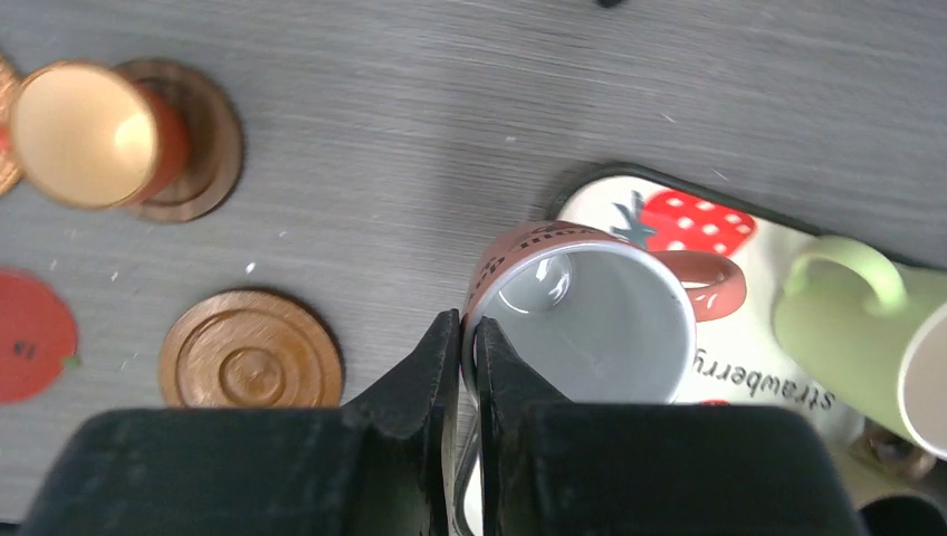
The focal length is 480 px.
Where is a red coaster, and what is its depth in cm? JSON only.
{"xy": [27, 336], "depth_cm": 28.9}
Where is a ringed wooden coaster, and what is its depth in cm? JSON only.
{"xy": [251, 362], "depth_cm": 29.2}
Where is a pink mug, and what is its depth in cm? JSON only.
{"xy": [592, 324], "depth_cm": 17.9}
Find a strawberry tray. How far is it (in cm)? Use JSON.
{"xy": [769, 255], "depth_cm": 30.1}
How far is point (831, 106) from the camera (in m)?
0.291
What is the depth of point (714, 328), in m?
0.310
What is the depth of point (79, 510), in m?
0.030
